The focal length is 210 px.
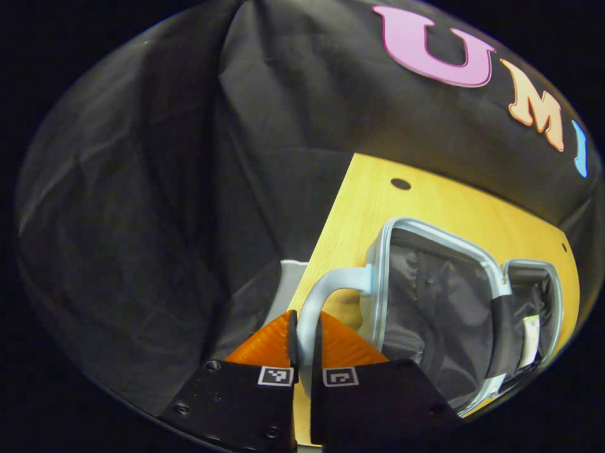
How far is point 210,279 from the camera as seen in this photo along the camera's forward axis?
0.59 meters

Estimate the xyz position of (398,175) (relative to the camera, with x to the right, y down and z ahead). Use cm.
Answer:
(27.0, -16.6, 50.7)

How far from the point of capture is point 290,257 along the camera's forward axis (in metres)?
1.05

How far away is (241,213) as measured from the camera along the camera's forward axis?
70.6 centimetres

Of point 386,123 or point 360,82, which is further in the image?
point 386,123

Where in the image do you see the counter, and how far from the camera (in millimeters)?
[410,204], 415 millimeters

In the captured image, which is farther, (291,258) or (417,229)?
(291,258)

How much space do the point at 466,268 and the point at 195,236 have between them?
62.1 centimetres

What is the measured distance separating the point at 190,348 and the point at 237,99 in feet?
2.93

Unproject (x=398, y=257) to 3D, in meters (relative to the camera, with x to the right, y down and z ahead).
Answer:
(0.134, 0.049, 0.256)

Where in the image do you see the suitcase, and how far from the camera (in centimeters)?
(441,308), 20.3 centimeters

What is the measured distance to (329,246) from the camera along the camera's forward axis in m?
0.34

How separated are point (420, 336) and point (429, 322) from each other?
0.099 feet

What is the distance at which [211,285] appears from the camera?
1.959 feet

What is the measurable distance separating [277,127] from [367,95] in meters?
0.29

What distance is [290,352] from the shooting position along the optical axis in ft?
0.27

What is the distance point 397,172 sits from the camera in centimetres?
52.0

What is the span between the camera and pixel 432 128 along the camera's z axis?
41.6cm

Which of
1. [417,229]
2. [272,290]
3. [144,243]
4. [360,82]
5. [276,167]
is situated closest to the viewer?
[417,229]
